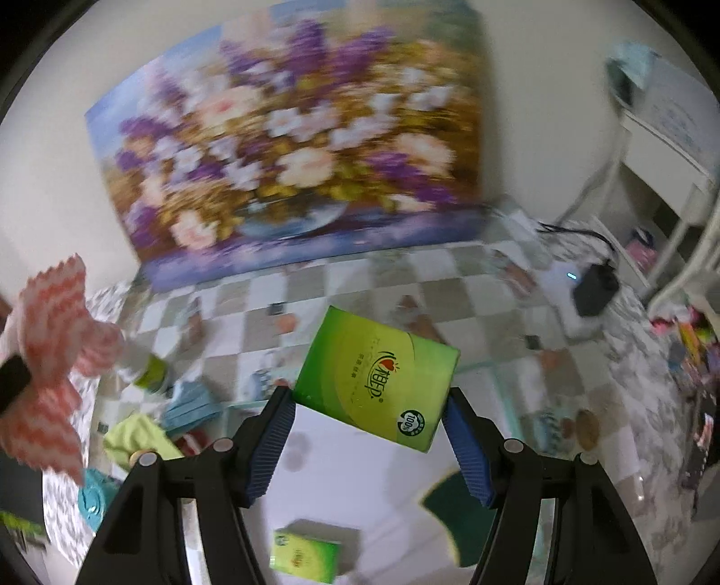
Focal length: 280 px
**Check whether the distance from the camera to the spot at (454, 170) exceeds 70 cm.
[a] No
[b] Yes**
a

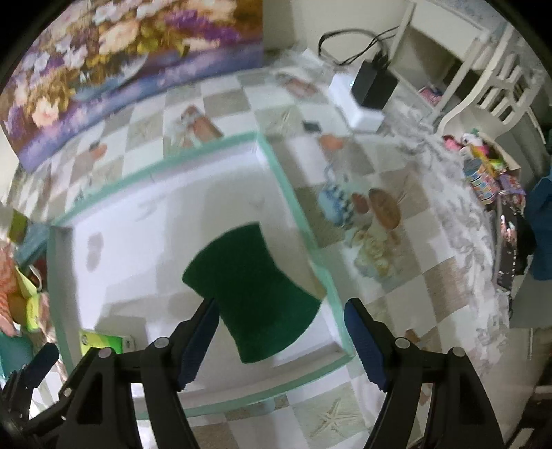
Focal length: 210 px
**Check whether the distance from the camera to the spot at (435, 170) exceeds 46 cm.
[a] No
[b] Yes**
a

